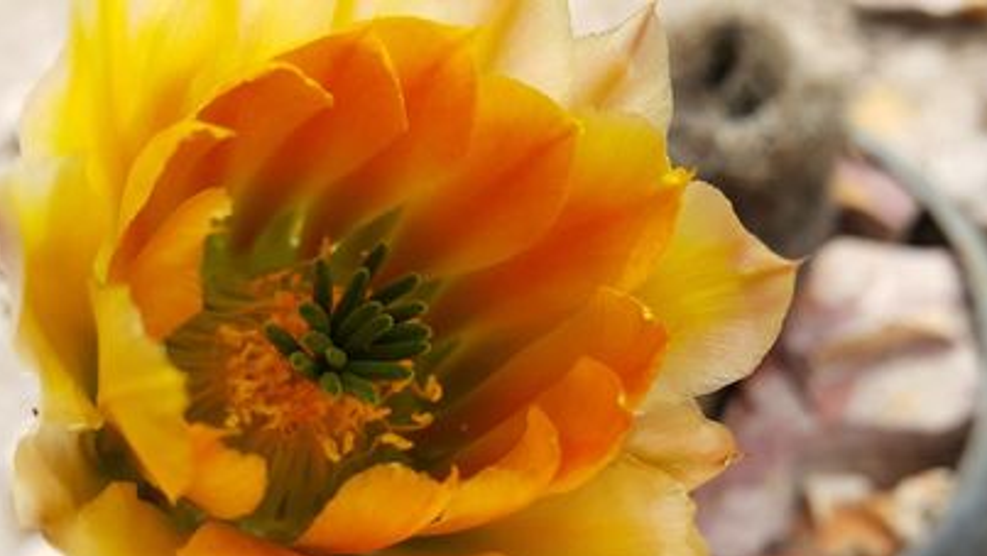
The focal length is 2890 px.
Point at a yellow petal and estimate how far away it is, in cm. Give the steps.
Position in the image: (52, 280)
Edges: (37, 162), (72, 427)
Span in the image = √((72 − 37)² + (427 − 162)²) = 267 px
Actual span ≈ 2.3 cm
Distance = focal length × actual span ÷ span in the image = 2890 × 2.3 ÷ 267 = 24.9 cm
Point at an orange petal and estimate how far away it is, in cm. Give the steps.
Position in the image: (571, 248)
Edges: (444, 373), (664, 153)
Span in the image = √((664 − 444)² + (373 − 153)²) = 311 px
Actual span ≈ 2.9 cm
Distance = focal length × actual span ÷ span in the image = 2890 × 2.9 ÷ 311 = 26.9 cm
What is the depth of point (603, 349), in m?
0.268
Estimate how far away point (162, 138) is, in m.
0.254
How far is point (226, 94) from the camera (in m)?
0.259
